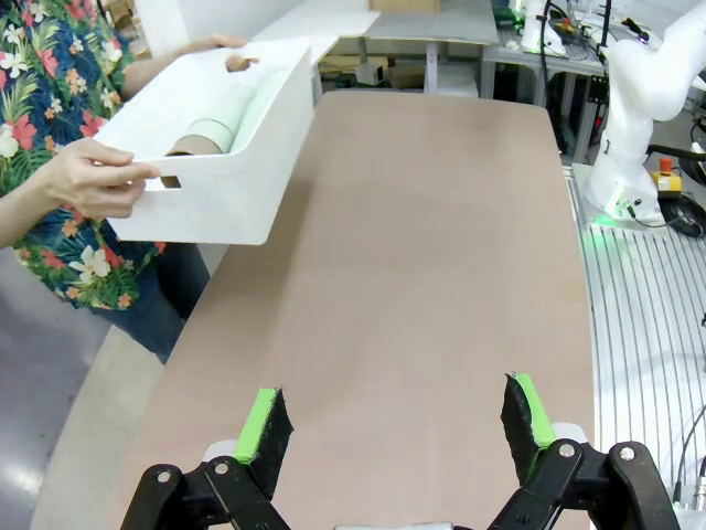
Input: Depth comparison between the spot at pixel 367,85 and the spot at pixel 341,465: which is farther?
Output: spot at pixel 367,85
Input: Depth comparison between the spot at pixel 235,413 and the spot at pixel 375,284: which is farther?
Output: spot at pixel 375,284
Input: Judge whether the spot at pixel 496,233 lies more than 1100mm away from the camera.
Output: no
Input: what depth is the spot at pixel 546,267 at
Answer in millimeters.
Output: 587
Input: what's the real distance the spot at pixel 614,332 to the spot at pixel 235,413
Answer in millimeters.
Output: 676
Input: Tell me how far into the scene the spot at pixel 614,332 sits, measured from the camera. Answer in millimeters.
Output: 647
